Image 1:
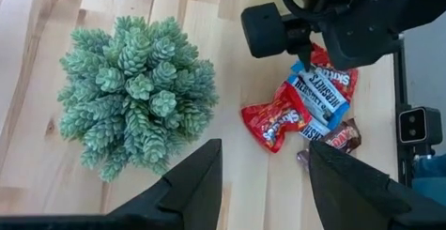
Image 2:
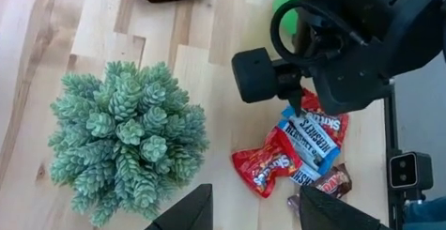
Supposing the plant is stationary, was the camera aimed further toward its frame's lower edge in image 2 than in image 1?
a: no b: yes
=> a
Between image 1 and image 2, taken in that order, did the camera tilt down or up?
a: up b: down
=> a
